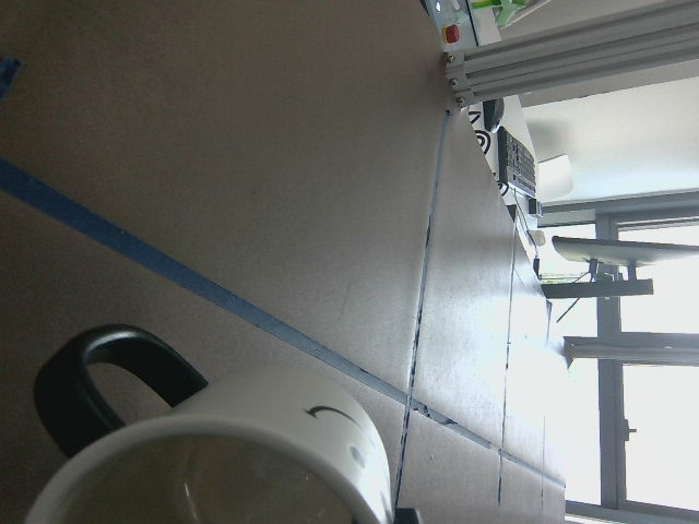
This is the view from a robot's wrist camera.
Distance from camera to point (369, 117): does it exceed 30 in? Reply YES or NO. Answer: NO.
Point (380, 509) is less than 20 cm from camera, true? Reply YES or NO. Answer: YES.
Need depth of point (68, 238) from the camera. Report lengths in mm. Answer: About 198 mm.
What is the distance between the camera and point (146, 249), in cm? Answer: About 22.9 cm.
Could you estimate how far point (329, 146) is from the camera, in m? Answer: About 0.368 m.
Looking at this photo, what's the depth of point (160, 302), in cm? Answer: About 23.4 cm.
